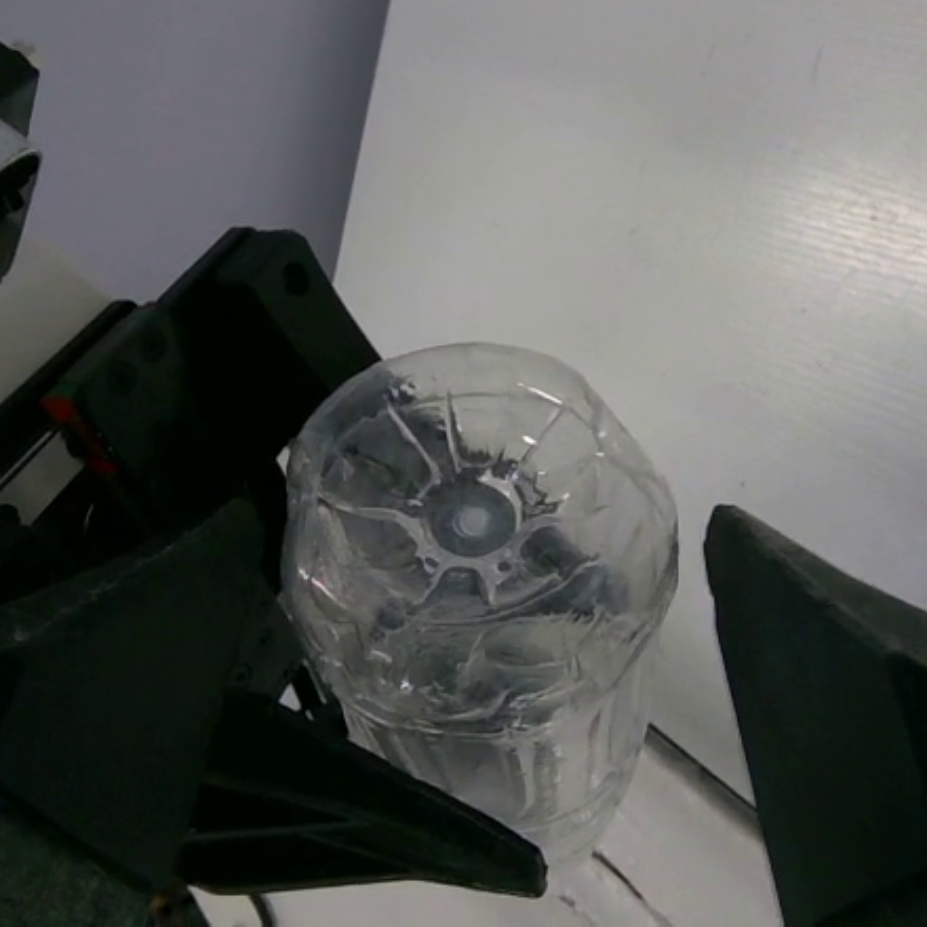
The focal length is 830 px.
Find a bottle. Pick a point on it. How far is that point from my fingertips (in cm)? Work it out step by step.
Where the fingertips would meet: at (479, 522), depth ≈ 14.9 cm
Bottle: at (481, 553), depth ≈ 12.6 cm
Ahead = object depth - fingertip depth = 12.6 - 14.9 = -2.3 cm
Right of the fingertips ≈ 0.1 cm
Down from the fingertips ≈ 0.2 cm
Straight-line distance = √(ahead² + right² + down²) = √((-2.3)² + 0.1² + 0.2²) = 2.3 cm
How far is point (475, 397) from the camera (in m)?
0.129
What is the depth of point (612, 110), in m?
0.495
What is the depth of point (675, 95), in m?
0.464
